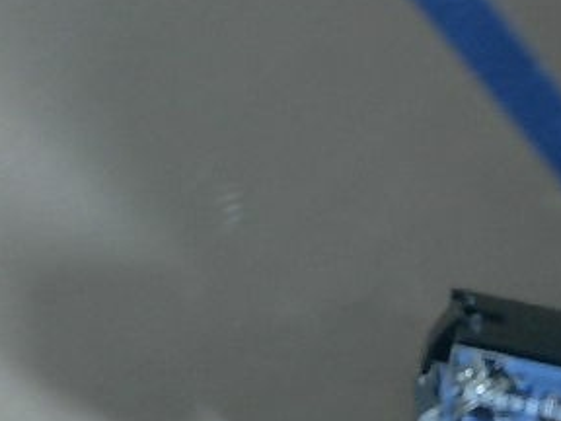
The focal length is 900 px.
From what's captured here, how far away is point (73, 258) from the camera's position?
6.98 inches

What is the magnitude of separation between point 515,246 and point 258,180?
0.051 metres

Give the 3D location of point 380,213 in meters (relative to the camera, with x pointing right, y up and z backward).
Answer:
(0.019, -0.001, -0.172)

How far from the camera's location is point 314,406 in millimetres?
183

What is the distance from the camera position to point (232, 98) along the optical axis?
16.8 cm

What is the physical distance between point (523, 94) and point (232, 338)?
0.073m

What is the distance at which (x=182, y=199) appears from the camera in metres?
0.173

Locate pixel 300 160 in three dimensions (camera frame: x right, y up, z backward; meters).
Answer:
(0.004, 0.009, -0.170)

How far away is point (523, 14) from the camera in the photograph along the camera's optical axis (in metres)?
0.161

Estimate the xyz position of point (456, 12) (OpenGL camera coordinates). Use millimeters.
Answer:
(32, 36, -162)

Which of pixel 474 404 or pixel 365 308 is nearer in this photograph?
pixel 474 404

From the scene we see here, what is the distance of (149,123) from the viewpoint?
17.0cm

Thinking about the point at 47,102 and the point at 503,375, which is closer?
the point at 503,375

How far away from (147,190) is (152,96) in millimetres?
18

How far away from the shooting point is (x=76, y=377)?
18.3cm

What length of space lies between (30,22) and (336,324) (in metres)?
0.079

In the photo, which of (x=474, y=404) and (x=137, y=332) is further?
(x=137, y=332)

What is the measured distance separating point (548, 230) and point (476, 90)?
0.103 feet

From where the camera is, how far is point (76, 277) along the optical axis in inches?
7.01

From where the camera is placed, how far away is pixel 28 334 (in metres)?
0.181

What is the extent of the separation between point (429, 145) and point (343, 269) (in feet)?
0.096
